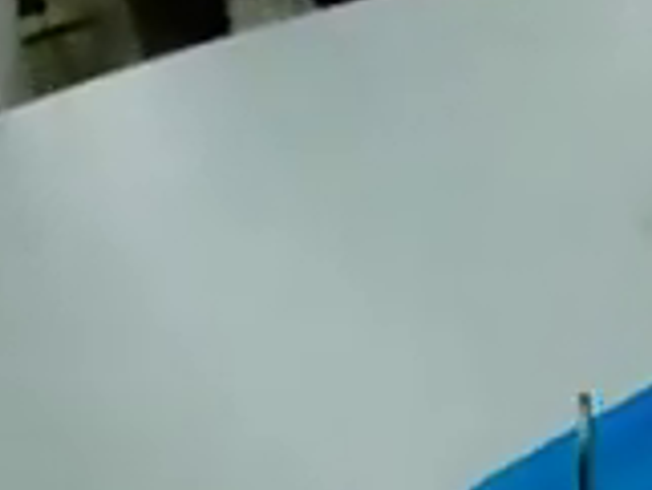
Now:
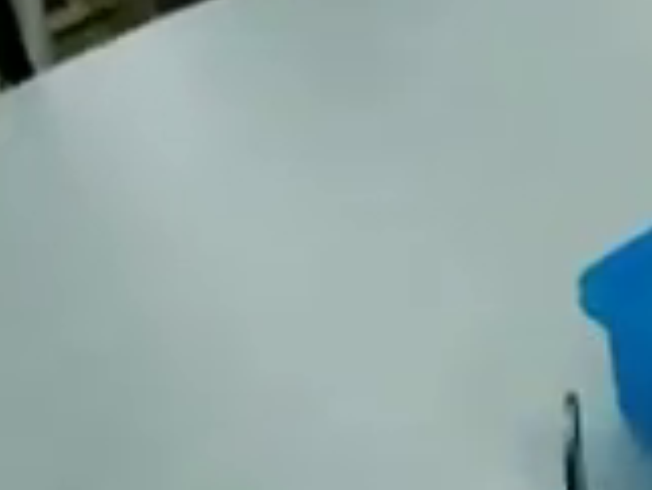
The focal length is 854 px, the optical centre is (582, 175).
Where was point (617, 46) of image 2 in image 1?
[564, 173]
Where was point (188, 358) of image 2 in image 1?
[98, 481]
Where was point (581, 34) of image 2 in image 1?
[529, 153]
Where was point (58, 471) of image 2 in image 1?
out of view
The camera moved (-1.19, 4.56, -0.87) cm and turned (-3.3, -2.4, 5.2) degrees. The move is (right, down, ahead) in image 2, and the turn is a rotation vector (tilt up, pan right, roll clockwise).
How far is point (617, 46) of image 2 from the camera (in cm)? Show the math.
Same point in image 1: (564, 173)
Lens distortion: small
With the camera's turn undone = (564, 173) rotated by (3.3, 2.4, -5.2) degrees = (597, 124)
Shift in y = 124 - 46 = 78 px
Pixels from centre = 124 - 175 = -51 px
Depth = (focal length × move down - pixels from centre × move ahead) / shift = (854 × 4.56 - (-51) × (-0.87)) / 78 = (3894.24 - 44.37) / 78 = 3849.87 / 78 = 49.4 cm
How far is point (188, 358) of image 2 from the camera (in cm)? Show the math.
Same point in image 1: (98, 481)
Lens distortion: too large to triangulate
Estimated depth ≈ 29.0 cm
